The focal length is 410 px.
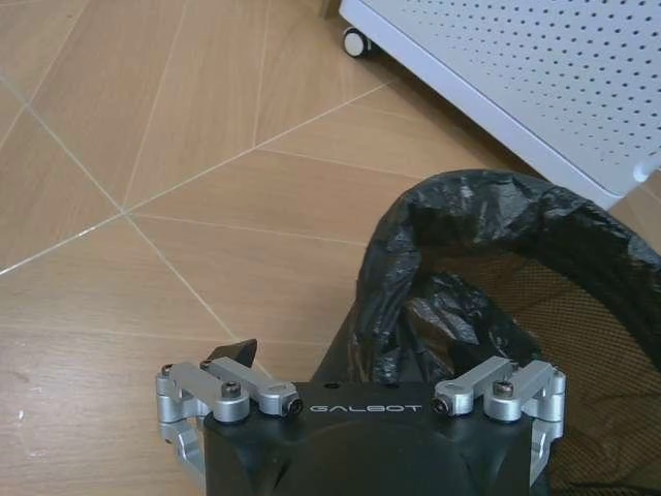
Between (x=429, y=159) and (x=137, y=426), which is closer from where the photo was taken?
(x=137, y=426)

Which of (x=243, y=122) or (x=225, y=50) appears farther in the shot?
(x=225, y=50)

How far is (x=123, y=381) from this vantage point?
1.232ft

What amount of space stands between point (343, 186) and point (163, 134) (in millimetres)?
254

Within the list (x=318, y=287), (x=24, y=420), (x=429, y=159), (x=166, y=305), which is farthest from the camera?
(x=429, y=159)

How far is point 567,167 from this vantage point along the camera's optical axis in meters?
0.601

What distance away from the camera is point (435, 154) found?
0.678m

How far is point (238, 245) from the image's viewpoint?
0.484m

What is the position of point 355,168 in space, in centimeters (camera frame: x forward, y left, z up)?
(60.8, -3.5, 12.6)

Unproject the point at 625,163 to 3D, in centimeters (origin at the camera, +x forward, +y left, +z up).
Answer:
(55.0, -40.0, 12.3)

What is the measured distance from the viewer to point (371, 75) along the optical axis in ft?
2.449

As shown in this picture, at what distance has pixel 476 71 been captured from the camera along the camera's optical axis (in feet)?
2.024

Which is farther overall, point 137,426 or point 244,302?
point 244,302

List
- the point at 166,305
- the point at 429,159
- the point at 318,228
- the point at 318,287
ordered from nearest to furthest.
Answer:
the point at 166,305 < the point at 318,287 < the point at 318,228 < the point at 429,159

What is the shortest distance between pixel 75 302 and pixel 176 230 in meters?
0.126

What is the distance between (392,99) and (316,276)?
1.326 feet

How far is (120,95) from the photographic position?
557mm

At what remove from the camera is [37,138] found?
1.596ft

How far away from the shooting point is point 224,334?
425 mm

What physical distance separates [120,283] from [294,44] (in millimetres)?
536

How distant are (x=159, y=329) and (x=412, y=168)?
43.6 centimetres

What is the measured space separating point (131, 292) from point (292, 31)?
0.580 m

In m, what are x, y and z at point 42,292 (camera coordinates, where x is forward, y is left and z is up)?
(0.397, 0.286, -0.039)
